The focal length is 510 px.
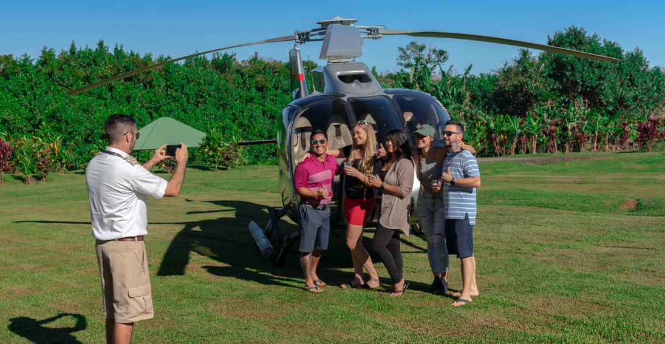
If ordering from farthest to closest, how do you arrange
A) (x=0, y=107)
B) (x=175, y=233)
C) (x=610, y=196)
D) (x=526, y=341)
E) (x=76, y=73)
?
(x=76, y=73), (x=0, y=107), (x=610, y=196), (x=175, y=233), (x=526, y=341)

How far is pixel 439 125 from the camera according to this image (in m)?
6.59

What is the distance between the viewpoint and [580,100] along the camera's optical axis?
33.2 meters

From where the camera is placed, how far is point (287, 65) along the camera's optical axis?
37438mm

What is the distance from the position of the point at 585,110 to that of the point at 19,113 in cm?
3132

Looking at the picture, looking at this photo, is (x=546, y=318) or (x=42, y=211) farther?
(x=42, y=211)

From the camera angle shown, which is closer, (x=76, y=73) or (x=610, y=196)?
(x=610, y=196)

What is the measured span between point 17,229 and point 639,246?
413 inches

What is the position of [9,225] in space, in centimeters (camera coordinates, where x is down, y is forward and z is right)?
(104, 991, -622)

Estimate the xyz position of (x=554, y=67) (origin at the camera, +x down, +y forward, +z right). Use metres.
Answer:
(-7.04, 34.50, 14.85)

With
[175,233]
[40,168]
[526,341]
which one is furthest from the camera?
[40,168]

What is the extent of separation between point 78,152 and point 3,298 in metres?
20.8

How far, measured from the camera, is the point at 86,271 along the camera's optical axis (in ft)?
22.1

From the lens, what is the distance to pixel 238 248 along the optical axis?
8.32 m

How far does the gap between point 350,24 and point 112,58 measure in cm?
2691

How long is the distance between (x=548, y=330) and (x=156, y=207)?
34.9 ft

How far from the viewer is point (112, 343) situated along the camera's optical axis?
11.4 ft

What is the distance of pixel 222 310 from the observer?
16.7 feet

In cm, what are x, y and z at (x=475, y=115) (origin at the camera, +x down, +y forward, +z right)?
(-333, 3036, 841)

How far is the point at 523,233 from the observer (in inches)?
338

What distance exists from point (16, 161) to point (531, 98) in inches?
1182

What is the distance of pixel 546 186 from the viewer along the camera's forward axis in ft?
48.4

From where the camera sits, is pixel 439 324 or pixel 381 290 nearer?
pixel 439 324
